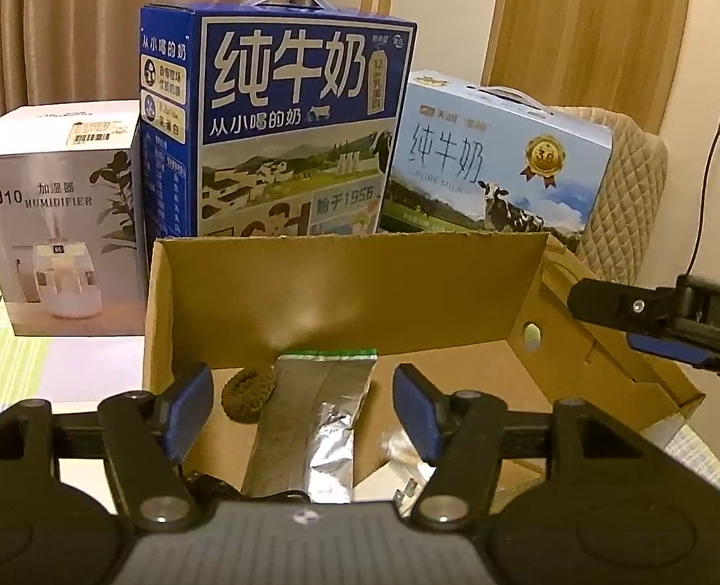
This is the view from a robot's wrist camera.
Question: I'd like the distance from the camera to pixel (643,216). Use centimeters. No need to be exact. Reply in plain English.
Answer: Pixel (643,216) has a depth from the camera of 83 centimeters.

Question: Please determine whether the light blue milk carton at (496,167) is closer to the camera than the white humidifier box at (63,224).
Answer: No

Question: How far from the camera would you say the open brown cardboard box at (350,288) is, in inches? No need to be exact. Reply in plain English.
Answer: The open brown cardboard box at (350,288) appears at a camera distance of 14 inches.

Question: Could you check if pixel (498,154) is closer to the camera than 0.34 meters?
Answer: No

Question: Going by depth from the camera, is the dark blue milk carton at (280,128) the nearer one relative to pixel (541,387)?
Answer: Yes

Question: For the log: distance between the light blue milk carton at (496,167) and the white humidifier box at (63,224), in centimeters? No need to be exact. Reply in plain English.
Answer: A straight line from the light blue milk carton at (496,167) to the white humidifier box at (63,224) would be 45 centimeters long.

